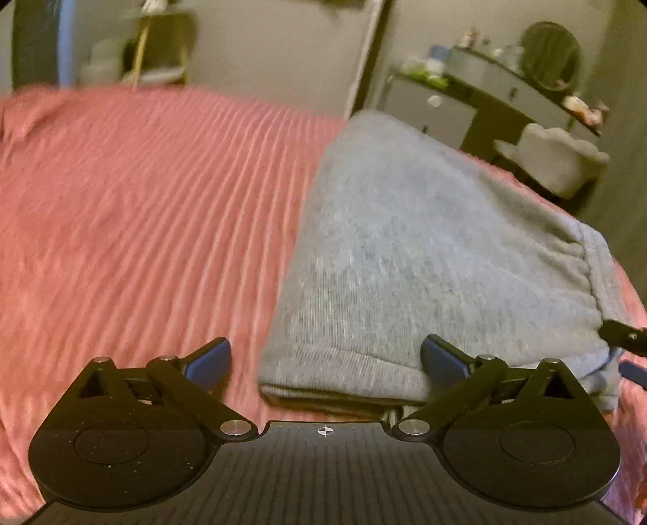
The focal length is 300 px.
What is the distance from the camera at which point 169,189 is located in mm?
269

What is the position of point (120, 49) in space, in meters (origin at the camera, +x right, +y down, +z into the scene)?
(-1.312, -1.409, 1.183)

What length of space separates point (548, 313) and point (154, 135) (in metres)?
0.476

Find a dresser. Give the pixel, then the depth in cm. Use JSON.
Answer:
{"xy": [445, 101], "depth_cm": 115.7}

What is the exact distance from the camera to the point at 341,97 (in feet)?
5.263

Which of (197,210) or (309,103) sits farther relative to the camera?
(309,103)

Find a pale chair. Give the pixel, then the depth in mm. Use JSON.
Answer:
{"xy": [554, 158], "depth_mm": 1010}

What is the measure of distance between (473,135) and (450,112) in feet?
0.641

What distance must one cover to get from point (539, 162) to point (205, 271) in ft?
4.802

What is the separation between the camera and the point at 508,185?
0.286m

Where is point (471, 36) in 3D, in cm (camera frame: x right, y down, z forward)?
(77.0, -125.4, 111.3)

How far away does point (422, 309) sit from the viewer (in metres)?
0.171

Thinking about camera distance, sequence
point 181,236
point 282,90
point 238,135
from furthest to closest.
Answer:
point 282,90, point 238,135, point 181,236

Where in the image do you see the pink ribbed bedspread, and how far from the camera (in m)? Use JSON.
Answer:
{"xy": [142, 210], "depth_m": 0.241}

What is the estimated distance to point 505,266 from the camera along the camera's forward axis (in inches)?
8.21

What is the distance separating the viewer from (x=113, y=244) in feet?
0.681

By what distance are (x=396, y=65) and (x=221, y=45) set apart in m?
1.053

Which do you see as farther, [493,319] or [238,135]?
[238,135]

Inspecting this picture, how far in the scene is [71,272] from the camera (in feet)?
0.582

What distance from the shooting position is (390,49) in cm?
131.5
